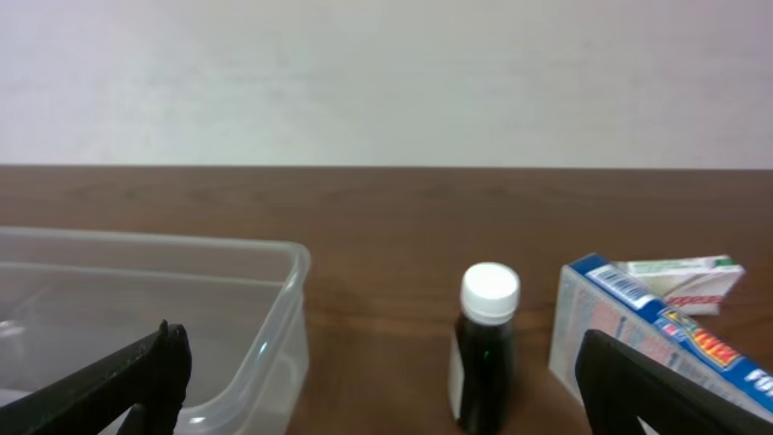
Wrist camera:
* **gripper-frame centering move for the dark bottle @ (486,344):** 5.5 cm to the right, 7.9 cm down
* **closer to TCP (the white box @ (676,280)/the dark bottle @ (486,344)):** the dark bottle
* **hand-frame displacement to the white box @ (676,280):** 22.1 cm to the right, 9.6 cm down, 17.7 cm forward
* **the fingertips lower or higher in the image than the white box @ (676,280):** lower
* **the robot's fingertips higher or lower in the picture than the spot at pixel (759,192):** lower
